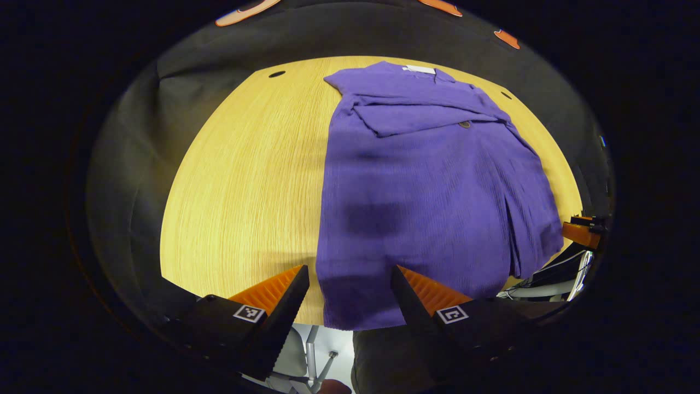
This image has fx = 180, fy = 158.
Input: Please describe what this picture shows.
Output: A wide-angle view shows a purple garment laid on a light wooden table, with black and orange gripper fingers in the foreground.
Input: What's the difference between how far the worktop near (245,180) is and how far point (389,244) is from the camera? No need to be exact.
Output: 44 millimetres
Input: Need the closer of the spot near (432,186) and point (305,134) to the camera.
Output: the spot near (432,186)
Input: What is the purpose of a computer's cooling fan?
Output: A cooling fan moves air through the computer to prevent its components from overheating.
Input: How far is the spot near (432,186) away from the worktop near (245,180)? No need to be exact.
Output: 237 millimetres
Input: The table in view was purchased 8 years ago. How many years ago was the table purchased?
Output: 8 years ago
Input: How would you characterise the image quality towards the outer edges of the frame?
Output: Dark, with strong fisheye distortion
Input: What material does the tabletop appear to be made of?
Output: Wood or wood-effect laminate
